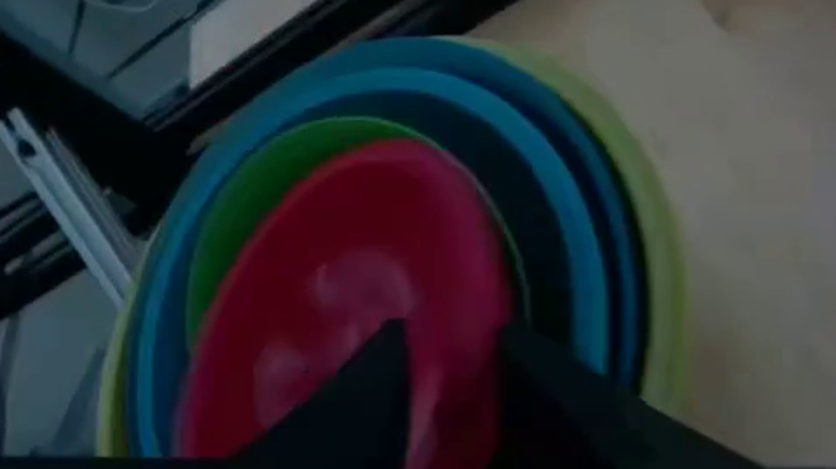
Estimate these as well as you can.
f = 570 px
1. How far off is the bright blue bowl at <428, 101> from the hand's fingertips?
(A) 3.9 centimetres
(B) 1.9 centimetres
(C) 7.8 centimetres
C
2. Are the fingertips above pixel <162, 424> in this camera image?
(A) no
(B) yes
B
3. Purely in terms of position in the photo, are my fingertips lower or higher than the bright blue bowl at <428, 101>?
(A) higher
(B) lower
B
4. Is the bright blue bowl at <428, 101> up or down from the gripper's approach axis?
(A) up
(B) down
A
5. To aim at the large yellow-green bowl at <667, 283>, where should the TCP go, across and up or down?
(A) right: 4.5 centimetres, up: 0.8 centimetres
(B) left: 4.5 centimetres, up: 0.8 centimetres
A
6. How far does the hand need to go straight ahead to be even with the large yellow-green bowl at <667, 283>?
1.0 centimetres
